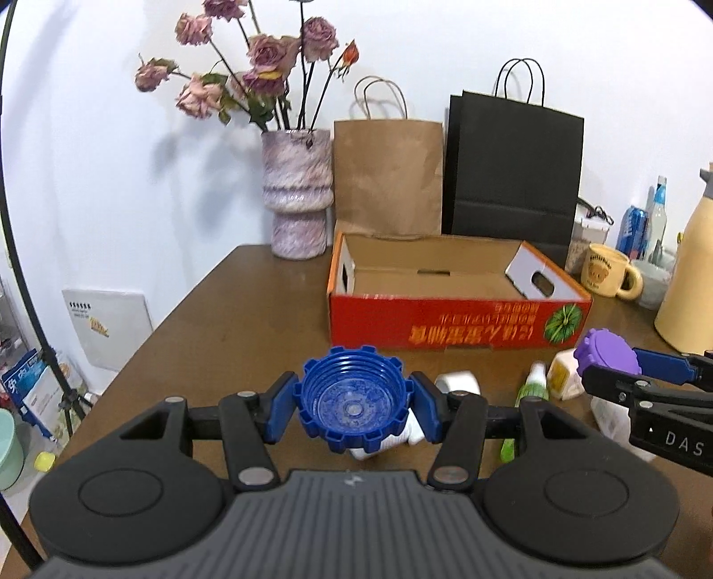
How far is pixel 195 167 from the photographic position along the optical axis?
0.657 metres

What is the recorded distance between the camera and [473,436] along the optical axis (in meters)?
0.077

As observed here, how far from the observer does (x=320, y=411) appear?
0.139 metres

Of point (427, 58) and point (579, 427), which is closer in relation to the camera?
point (579, 427)

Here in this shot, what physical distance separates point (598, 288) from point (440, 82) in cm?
51.1

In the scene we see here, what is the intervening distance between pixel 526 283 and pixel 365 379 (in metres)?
0.459

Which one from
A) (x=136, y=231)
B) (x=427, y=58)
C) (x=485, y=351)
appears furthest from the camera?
(x=136, y=231)

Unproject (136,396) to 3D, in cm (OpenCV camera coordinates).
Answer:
(-23.1, 10.5, 28.6)

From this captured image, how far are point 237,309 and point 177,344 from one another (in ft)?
0.355

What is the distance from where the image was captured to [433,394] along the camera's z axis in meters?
0.120

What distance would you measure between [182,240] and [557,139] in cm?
85.4

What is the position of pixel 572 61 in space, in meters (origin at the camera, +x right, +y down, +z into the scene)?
(0.486, -0.527, 0.476)

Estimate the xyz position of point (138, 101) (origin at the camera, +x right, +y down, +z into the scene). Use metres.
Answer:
(-0.524, -0.477, 0.575)

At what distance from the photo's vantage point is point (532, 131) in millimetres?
481

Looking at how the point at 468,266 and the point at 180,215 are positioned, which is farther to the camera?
the point at 180,215

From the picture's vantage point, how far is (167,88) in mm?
566

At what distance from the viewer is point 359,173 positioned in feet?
1.960

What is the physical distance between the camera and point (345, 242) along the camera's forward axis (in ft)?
1.786

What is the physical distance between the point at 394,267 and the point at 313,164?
22.9cm

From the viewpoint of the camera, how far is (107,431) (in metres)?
0.238

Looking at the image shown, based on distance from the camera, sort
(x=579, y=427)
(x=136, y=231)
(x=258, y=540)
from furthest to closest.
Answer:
(x=136, y=231) → (x=579, y=427) → (x=258, y=540)

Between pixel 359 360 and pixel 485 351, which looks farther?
pixel 485 351

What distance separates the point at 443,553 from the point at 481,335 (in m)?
0.352
